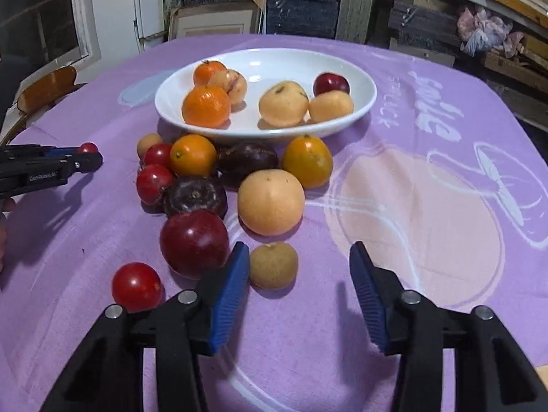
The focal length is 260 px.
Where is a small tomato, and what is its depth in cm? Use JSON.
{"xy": [137, 286], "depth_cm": 11.0}
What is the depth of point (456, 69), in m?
1.03
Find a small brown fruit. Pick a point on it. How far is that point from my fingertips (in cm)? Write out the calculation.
Where the fingertips would meet: at (300, 255), depth ≈ 12.9 cm
Small brown fruit: at (273, 265), depth ≈ 12.9 cm
Forward = object depth - fingertip depth = 12.9 - 12.9 = 0.0 cm
Right of the fingertips ≈ -1.4 cm
Down from the fingertips ≈ 0.5 cm
Distance = √(forward² + right² + down²) = √(0.0² + (-1.4)² + 0.5²) = 1.5 cm
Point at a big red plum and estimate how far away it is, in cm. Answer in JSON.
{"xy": [195, 242], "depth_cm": 12.1}
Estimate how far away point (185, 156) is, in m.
0.17
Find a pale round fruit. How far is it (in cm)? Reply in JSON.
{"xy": [271, 201], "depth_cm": 15.3}
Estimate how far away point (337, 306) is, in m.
0.13
